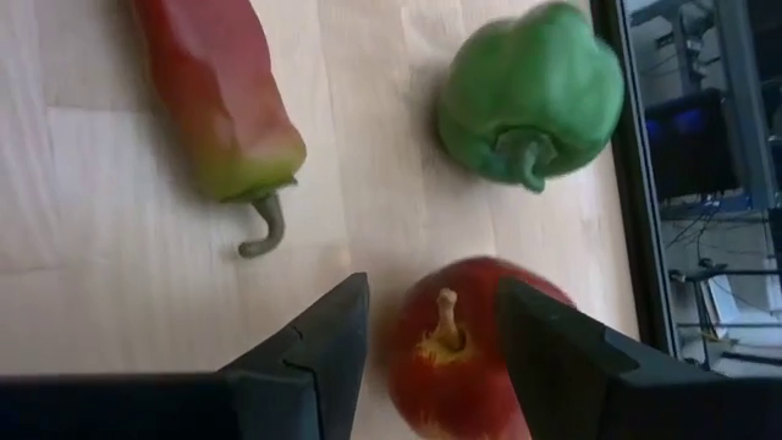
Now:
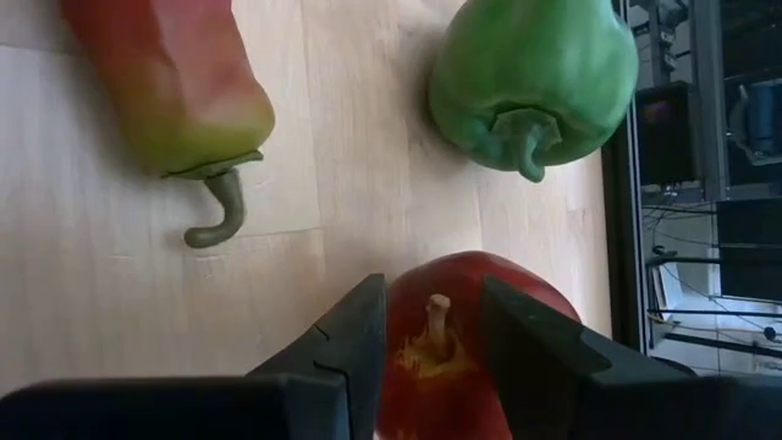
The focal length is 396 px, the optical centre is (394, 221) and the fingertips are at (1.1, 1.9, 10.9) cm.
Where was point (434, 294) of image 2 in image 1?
[441, 289]
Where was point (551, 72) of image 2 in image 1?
[539, 96]
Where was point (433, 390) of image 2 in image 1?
[447, 376]
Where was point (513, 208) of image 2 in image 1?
[525, 219]
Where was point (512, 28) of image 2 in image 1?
[505, 61]
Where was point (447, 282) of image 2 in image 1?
[458, 282]
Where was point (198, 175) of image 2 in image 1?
[247, 199]
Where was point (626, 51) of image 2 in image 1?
[609, 72]
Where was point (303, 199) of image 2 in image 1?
[333, 217]
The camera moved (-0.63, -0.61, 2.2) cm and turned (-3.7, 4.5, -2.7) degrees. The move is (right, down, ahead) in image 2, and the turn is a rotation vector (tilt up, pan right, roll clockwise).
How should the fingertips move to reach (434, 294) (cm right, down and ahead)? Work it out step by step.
In image 1: (441, 289)
Lens distortion: small
Without the rotation = (441, 289) rotated by (3.7, -4.5, 2.7) degrees = (407, 264)
Shift in y = 264 - 294 = -30 px
Pixels from centre = 264 - 221 = 43 px
Depth = (focal length * move down - pixels from centre * move ahead) / shift = (396 * (-0.61) - 43 * 2.2) / (-30) = (-241.56 - 94.6) / (-30) = -336.16 / (-30) = 11.2 cm
Right of the camera = (x - centre x) * depth / focal length = (434 - 394) * 11.2 / 396 = 1.1 cm
Down from the camera = (y - centre y) * depth / focal length = (294 - 221) * 11.2 / 396 = 2.1 cm
From the fingertips = (right, down, depth) - fingertips = (1.1, 2.1, 11.2) - (1.1, 1.9, 10.9) = (0.0, 0.2, 0.3) cm
If I closed now, would that point be between the fingertips? yes
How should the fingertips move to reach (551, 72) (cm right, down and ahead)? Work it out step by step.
In image 1: (539, 96)
Lens distortion: small
Without the rotation = (539, 96) rotated by (3.7, -4.5, 2.7) degrees = (514, 77)
Shift in x = 514 - 551 = -37 px
Pixels from centre = 514 - 394 = 120 px
Depth = (focal length * move right - pixels from centre * move ahead) / shift = (396 * (-0.63) - 120 * 2.2) / (-37) = (-249.48 - 264) / (-37) = -513.48 / (-37) = 13.9 cm
Right of the camera = (x - centre x) * depth / focal length = (551 - 394) * 13.9 / 396 = 5.5 cm
Down from the camera = (y - centre y) * depth / focal length = (72 - 221) * 13.9 / 396 = -5.2 cm
From the fingertips = (right, down, depth) - fingertips = (5.5, -5.2, 13.9) - (1.1, 1.9, 10.9) = (4.4, -7.1, 3.0) cm
If I closed now, would that point be between the fingertips? no
